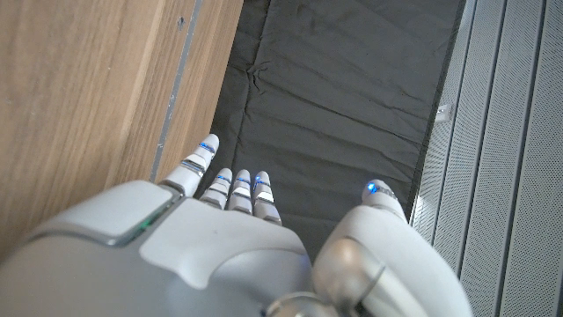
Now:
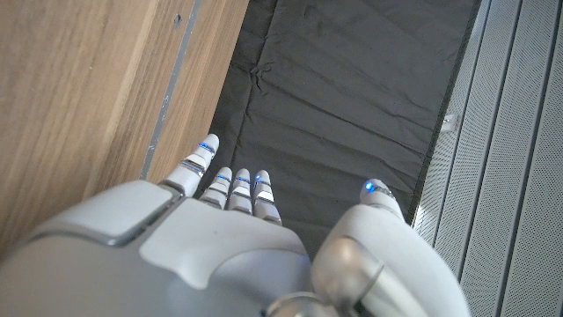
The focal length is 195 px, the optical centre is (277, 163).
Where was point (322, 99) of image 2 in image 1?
[318, 95]
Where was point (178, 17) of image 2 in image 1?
[181, 19]
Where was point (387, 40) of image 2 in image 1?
[379, 35]
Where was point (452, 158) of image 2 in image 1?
[448, 148]
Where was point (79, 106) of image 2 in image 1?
[100, 104]
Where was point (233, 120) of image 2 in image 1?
[233, 119]
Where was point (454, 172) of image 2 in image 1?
[450, 163]
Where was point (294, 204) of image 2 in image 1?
[296, 199]
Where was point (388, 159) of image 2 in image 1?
[385, 151]
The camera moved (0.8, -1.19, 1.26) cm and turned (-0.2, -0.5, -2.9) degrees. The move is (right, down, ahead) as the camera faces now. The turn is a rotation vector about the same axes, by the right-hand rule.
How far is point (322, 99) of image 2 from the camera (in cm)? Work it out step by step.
In image 1: (318, 95)
Lens distortion: small
With the camera's turn undone = (318, 95) rotated by (0.2, 0.5, 2.9) degrees = (323, 96)
Disparity in y = 96 − 99 = -3 px, too small to triangulate
Estimated depth ≈ 68.9 cm
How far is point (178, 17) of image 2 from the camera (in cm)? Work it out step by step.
In image 1: (181, 19)
Lens distortion: small, but non-square pixels can throw off triangulation
Estimated depth ≈ 22.3 cm
